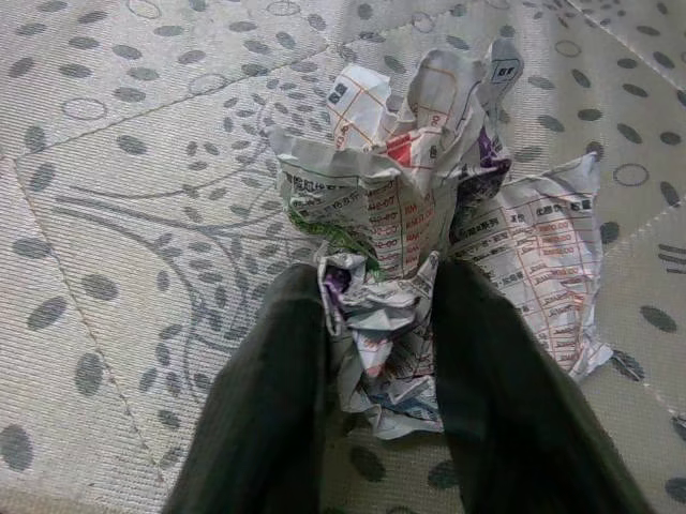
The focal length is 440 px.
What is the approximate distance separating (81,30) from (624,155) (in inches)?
6.87

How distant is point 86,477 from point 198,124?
9.0 cm

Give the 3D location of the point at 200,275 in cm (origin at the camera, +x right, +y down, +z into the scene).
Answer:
(-3.3, 0.5, 10.1)

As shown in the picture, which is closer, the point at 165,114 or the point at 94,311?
the point at 94,311

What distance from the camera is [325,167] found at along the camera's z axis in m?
0.08

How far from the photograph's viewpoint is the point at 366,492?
81mm

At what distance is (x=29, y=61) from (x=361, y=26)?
0.10m

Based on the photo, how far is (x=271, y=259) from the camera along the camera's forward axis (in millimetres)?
103

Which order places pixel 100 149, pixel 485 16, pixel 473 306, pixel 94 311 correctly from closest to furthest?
pixel 473 306
pixel 94 311
pixel 100 149
pixel 485 16

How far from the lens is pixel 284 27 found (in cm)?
14.9

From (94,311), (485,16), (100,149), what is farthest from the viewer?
(485,16)

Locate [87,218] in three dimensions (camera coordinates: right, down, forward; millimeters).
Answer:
(-61, -9, 105)

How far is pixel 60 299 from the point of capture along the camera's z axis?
0.10 metres

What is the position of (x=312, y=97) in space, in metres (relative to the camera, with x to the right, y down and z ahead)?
(-0.009, -0.049, 0.135)

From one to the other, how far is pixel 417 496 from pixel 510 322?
0.04m

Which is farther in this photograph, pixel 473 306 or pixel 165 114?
pixel 165 114

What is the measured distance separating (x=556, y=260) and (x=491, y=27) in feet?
0.34

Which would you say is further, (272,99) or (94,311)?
(272,99)

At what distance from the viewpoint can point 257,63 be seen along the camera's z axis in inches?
5.49

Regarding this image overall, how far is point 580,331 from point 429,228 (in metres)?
0.05

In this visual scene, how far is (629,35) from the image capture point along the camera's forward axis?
0.17 metres

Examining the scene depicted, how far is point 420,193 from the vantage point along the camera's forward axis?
0.08 metres

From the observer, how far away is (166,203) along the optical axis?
11.0cm
